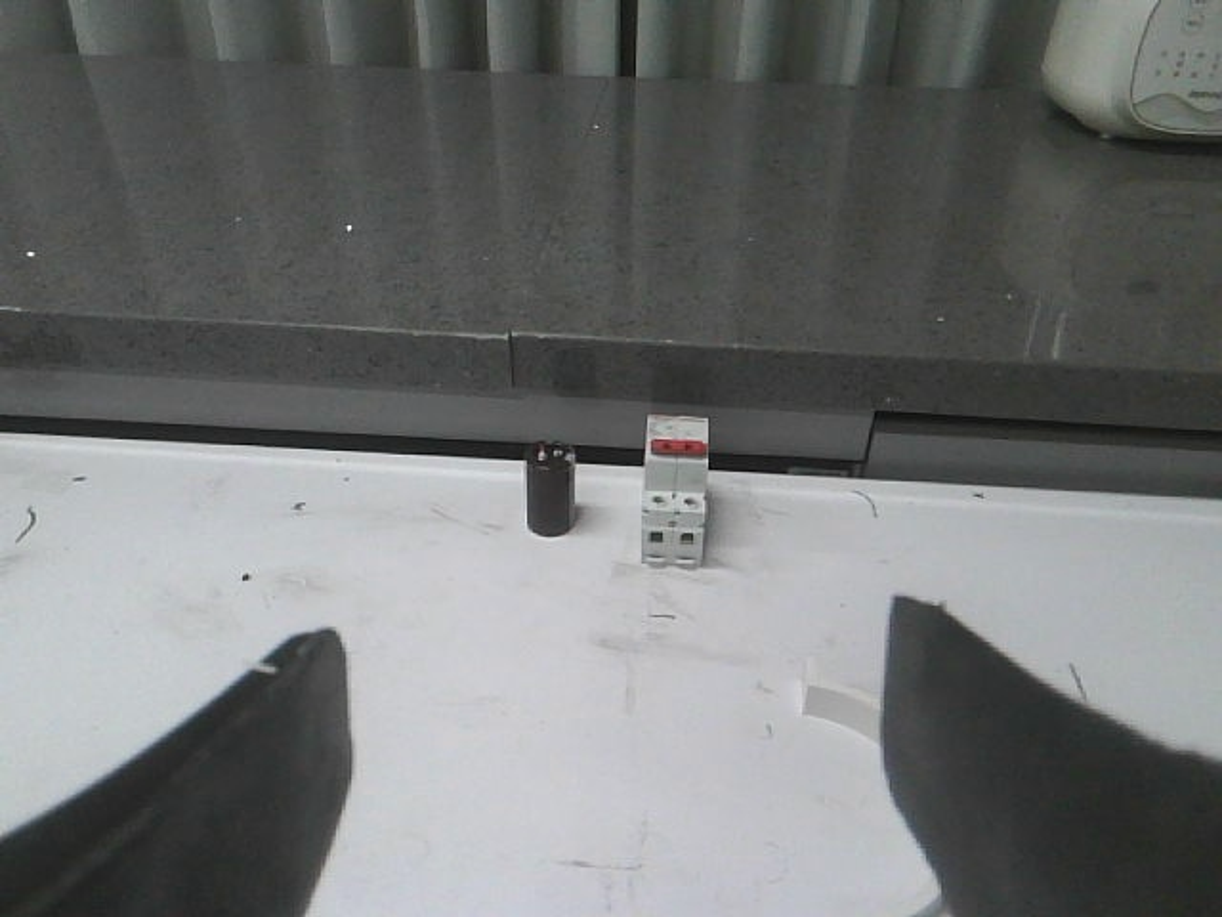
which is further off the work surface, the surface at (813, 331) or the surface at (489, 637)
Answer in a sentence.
It's the surface at (813, 331).
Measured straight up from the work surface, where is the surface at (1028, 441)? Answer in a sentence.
Its height is 0.032 m.
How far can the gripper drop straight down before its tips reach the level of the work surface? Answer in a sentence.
I'd estimate 0.274 m.
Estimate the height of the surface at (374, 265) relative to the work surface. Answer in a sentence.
It's 0.094 m up.
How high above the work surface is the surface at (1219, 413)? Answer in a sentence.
It's 0.071 m up.
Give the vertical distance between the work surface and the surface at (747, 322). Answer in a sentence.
It's 0.094 m up.
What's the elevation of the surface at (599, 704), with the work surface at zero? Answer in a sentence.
It's 0.000 m up.
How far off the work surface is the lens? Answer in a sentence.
The camera is at 0.366 m.
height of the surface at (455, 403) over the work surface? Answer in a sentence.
Its height is 0.038 m.
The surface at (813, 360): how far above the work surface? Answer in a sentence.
Its height is 0.088 m.
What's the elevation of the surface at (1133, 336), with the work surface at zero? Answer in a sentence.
It's 0.096 m up.
